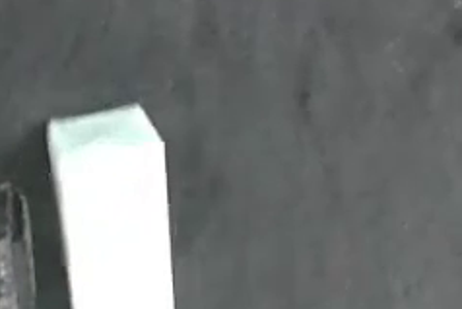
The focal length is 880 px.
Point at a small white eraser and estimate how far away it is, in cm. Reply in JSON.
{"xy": [105, 154], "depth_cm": 13.6}
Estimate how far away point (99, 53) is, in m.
0.145
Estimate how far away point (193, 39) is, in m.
0.149
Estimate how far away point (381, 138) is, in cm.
16.9
